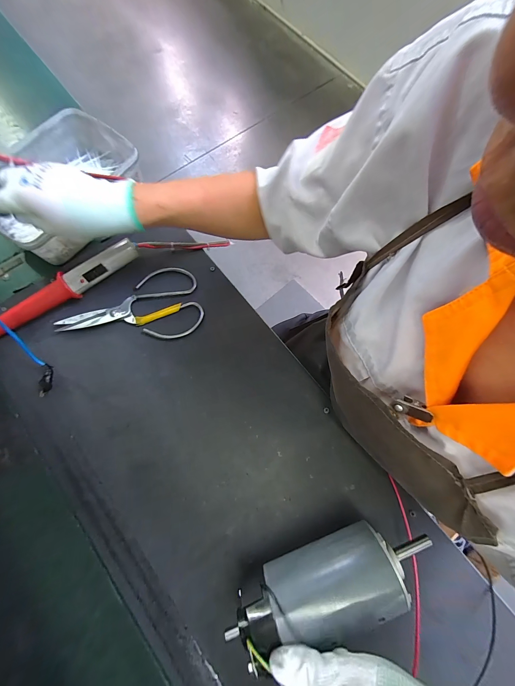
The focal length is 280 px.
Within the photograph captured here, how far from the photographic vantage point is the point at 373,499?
1.142ft

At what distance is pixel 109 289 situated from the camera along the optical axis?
0.415 metres

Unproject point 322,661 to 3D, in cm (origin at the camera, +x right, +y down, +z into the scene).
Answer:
(5.4, 26.4, 22.8)

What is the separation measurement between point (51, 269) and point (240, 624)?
0.527 meters

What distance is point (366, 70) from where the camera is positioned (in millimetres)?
1614

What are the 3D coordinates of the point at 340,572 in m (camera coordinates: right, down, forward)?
(0.087, 0.240, 0.288)

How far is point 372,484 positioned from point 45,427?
1.418 feet

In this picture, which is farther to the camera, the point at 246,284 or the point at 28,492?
the point at 246,284

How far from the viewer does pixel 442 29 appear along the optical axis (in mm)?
154

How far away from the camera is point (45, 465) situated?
35.1cm

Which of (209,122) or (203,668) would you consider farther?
(209,122)

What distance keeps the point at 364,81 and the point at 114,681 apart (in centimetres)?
248.5

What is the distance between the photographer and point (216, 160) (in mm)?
1506

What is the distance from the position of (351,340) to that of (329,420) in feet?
0.602

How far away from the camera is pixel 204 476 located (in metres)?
0.357

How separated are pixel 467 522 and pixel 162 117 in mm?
2108

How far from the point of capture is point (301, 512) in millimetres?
350

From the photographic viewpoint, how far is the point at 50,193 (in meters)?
0.283

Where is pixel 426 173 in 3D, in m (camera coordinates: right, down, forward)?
(0.104, -0.104, 0.169)

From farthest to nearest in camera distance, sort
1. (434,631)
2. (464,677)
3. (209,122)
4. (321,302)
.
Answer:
(209,122) → (321,302) → (434,631) → (464,677)

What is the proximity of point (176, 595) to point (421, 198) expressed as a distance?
17.78 inches

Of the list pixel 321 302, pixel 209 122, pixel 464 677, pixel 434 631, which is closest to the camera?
pixel 464 677

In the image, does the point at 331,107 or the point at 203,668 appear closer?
the point at 203,668
